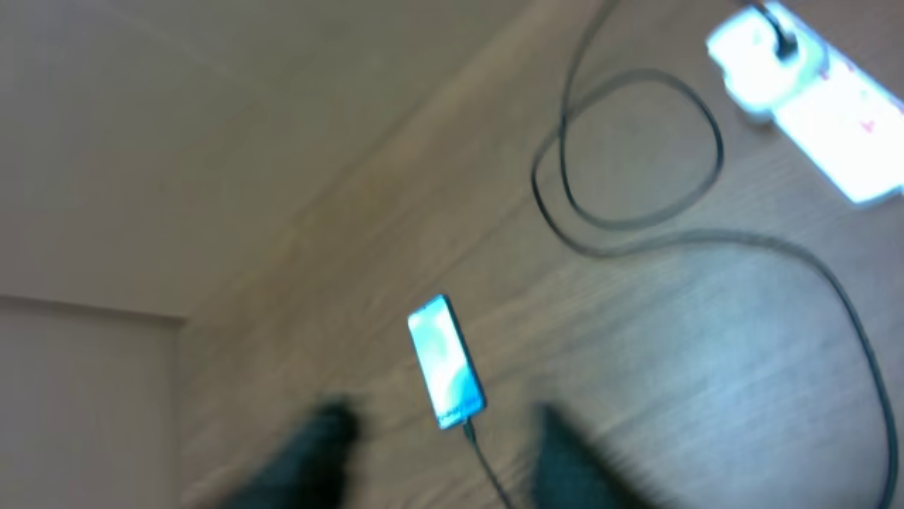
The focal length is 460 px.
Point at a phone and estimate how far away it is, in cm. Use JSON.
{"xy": [441, 351], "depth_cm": 60.3}
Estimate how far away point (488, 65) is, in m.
0.674
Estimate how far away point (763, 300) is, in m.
0.400
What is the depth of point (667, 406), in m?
0.429
